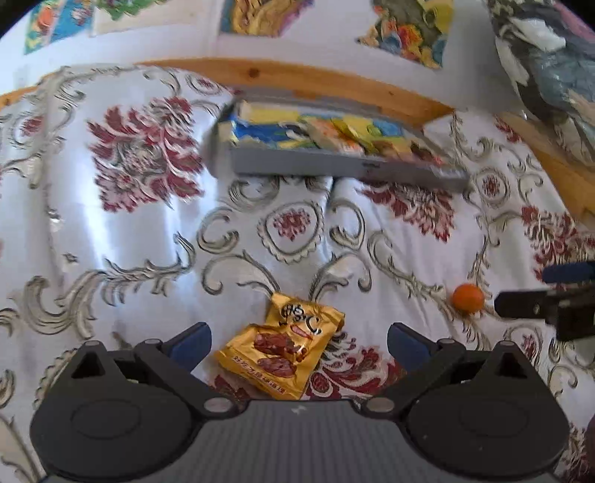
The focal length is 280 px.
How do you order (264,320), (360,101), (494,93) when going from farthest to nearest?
1. (494,93)
2. (360,101)
3. (264,320)

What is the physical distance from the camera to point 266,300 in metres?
0.226

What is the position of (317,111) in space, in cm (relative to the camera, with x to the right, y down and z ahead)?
(3.5, -28.9, 49.0)

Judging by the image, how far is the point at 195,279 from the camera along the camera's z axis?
22.3cm

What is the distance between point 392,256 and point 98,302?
0.262m

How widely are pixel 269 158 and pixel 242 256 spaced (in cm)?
12.5

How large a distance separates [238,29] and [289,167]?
0.395 m

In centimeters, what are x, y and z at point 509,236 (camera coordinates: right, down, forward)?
(30.3, -3.2, 31.5)

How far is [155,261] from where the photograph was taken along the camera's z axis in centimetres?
20.7

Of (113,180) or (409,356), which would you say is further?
(113,180)

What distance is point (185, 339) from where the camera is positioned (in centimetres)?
10.5

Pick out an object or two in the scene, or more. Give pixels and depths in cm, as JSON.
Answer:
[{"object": "crinkled gold foil snack packet", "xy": [284, 351], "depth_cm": 19.0}]

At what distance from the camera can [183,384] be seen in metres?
0.065

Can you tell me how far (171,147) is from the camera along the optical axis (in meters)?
0.274

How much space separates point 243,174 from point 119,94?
21.1cm

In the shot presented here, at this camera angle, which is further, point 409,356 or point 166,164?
point 166,164

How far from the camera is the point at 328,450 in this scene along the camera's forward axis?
0.045 m

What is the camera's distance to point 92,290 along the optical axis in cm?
14.2
